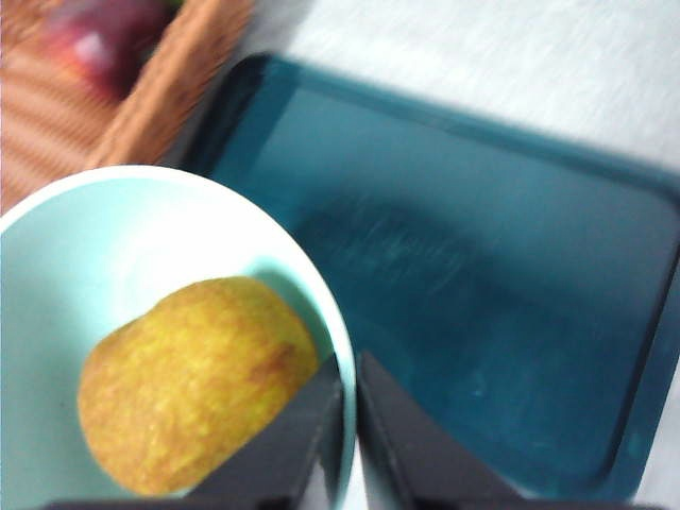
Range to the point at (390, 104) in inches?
10.5 inches
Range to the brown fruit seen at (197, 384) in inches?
4.8 inches
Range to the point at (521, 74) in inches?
10.2 inches
